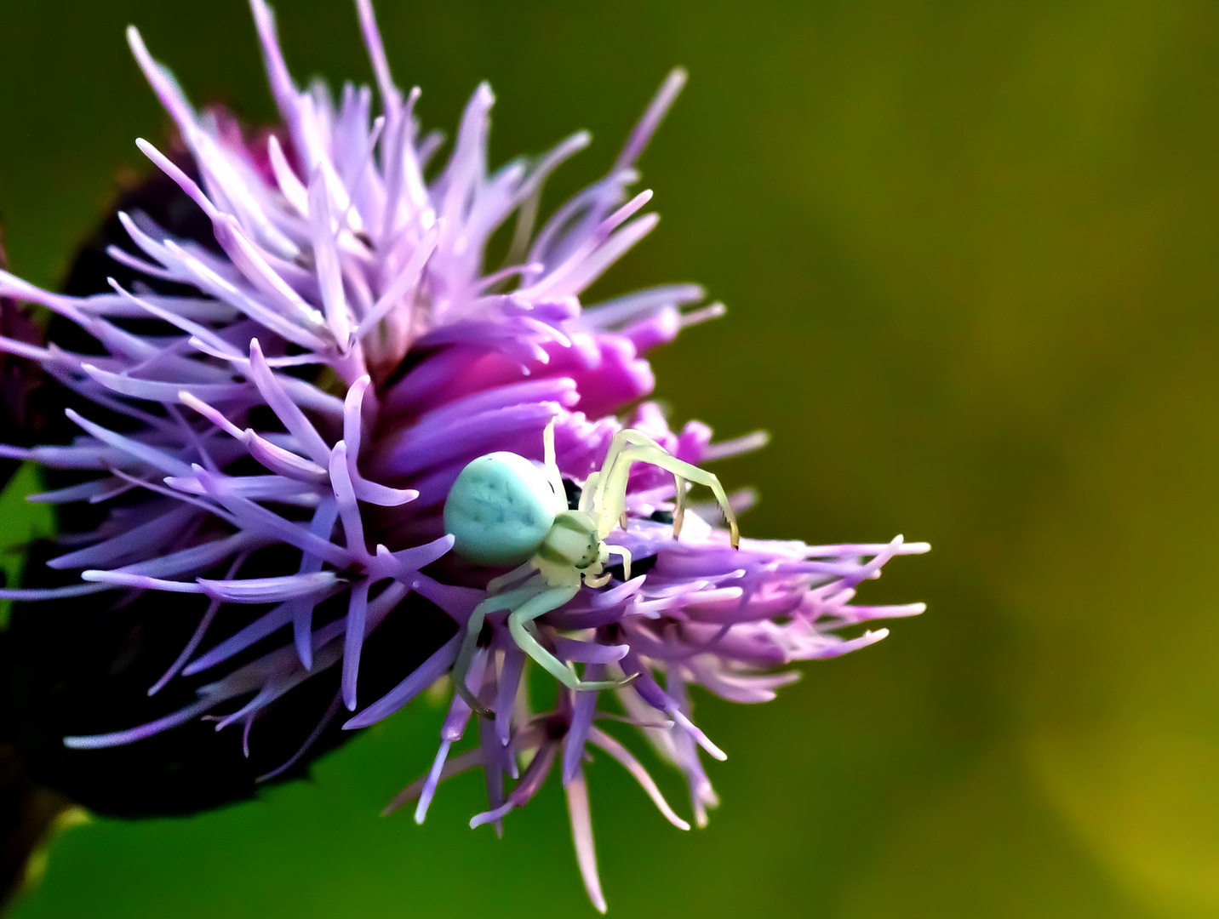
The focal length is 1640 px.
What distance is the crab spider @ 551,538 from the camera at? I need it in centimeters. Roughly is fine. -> 7 cm
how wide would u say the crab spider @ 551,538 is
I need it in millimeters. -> 12 mm
